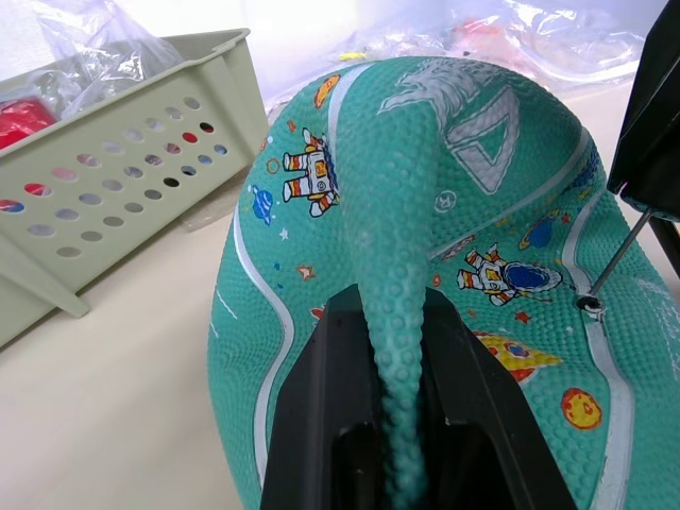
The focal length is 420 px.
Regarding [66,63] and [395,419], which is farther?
[66,63]

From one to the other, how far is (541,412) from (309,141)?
8.6 cm

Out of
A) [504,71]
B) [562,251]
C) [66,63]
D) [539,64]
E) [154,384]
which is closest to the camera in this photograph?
[504,71]

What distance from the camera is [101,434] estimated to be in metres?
0.211

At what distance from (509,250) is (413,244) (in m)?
0.078

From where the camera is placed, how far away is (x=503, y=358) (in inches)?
3.62

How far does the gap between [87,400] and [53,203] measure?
11.9 cm

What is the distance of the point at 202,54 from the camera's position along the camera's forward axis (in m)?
0.377

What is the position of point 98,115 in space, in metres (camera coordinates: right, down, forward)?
(-0.152, -0.089, 0.261)

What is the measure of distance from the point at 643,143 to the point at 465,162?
0.043 meters

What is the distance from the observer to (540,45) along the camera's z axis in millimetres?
484

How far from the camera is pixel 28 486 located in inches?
7.71

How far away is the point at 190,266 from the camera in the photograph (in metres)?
0.304

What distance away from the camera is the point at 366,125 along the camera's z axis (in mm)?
77

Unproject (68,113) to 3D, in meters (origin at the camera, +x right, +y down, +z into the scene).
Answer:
(-0.219, -0.116, 0.336)

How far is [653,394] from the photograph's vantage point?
0.096 m

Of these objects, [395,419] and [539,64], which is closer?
[395,419]

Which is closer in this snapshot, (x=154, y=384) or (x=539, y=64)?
(x=154, y=384)

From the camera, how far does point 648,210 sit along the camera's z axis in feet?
0.356

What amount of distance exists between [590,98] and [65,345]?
1.608 feet

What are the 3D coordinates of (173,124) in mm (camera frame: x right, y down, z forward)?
(-121, -96, 304)

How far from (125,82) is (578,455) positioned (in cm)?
35.9

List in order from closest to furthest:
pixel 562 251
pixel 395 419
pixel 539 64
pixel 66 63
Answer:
pixel 395 419 < pixel 562 251 < pixel 66 63 < pixel 539 64
